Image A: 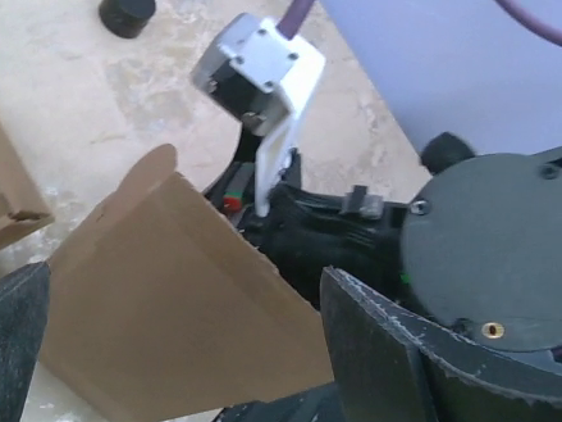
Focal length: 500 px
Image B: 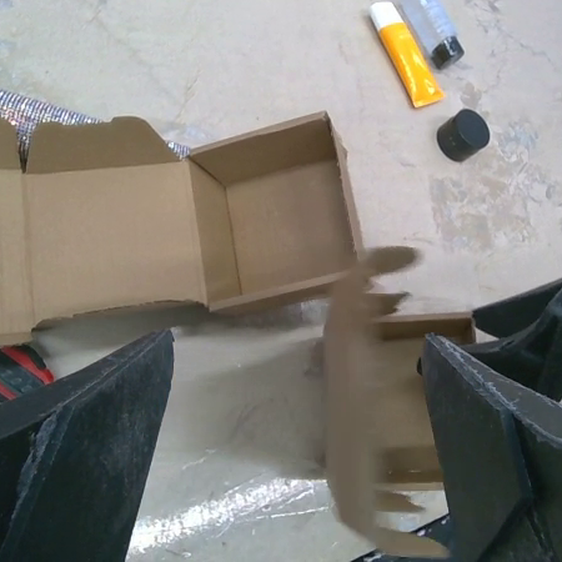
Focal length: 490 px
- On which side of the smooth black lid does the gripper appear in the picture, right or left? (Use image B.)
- Left
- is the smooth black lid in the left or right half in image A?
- Left
